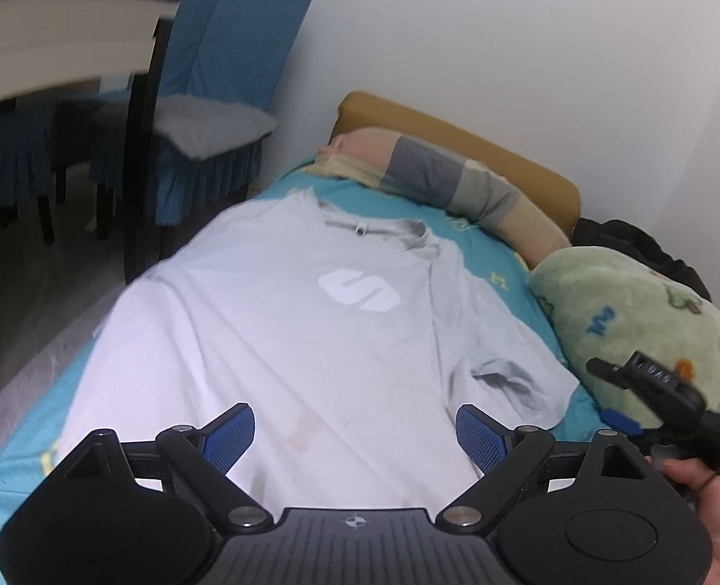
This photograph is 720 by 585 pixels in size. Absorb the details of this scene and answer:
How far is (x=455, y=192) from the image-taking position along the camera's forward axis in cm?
78.4

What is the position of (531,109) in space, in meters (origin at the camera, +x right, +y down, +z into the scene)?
(0.561, -0.616, 1.009)

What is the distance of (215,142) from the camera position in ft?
2.55

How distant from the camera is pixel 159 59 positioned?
0.55 metres

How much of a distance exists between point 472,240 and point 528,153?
2.018 ft

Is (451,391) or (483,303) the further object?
(483,303)

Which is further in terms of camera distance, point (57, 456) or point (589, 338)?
point (589, 338)

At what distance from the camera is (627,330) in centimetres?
41.7

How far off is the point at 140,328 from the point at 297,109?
3.709 ft

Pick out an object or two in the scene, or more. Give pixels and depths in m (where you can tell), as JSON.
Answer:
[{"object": "chair", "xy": [215, 106], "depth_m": 0.901}, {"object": "bed", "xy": [481, 239], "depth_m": 0.761}, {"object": "tan headboard", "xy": [525, 165], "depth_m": 1.037}, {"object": "white wall", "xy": [501, 52], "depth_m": 0.941}, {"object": "grey floor", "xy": [33, 323]}, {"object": "white cotton T-shirt", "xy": [274, 333], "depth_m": 0.317}]

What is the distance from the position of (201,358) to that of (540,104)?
122.6 centimetres

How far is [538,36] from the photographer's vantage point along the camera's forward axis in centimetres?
87.7

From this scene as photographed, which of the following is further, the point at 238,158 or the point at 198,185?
the point at 238,158

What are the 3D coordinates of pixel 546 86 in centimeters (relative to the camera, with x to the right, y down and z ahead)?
(61.2, -69.3, 95.7)

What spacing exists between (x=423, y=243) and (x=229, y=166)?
2.238 feet

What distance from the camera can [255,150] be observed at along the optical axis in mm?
1039

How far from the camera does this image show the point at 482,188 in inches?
31.15

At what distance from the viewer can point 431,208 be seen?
0.80 meters
